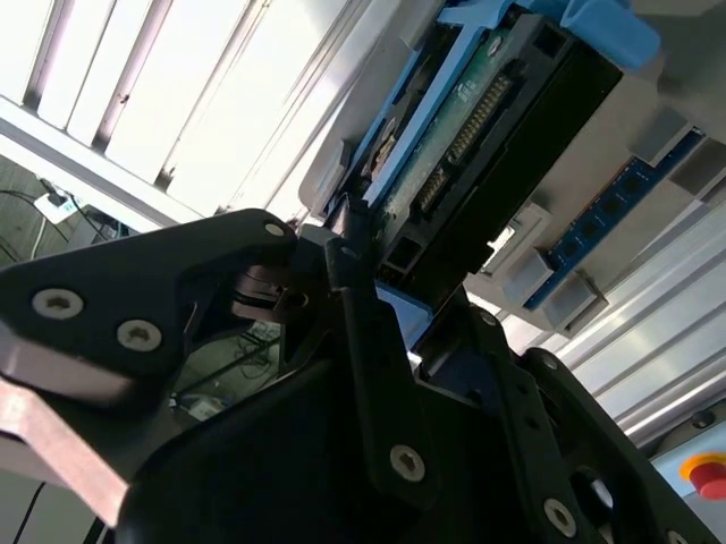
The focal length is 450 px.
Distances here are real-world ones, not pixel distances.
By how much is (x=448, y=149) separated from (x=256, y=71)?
169mm

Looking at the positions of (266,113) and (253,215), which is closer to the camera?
(253,215)

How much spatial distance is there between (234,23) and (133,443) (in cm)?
22.9

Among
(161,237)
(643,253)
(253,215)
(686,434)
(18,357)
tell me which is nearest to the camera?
(18,357)

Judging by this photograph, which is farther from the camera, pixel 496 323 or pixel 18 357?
pixel 496 323

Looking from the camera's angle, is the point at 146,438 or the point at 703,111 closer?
the point at 146,438

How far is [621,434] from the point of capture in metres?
0.100

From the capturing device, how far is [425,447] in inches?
2.71

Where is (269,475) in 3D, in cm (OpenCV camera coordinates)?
(-1.2, 2.8, 6.1)

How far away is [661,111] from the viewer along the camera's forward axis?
238 mm

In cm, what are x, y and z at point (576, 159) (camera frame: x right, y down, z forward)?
(12.3, -6.3, 25.4)

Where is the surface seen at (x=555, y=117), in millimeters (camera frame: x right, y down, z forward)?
(43, -34, 100)

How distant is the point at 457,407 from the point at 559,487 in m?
0.023

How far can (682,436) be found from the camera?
1.192ft

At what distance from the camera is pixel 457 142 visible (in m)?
0.113

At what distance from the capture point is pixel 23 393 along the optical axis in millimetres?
61

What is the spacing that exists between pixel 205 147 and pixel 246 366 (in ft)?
4.334

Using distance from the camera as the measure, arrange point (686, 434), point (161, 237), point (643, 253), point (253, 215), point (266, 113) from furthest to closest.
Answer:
point (686, 434) → point (643, 253) → point (266, 113) → point (253, 215) → point (161, 237)

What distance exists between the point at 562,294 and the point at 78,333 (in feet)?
0.971

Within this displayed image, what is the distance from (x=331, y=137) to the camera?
25.6 cm

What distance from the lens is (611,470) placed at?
9.3 cm

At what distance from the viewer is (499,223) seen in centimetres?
11.2

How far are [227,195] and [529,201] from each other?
0.184 meters
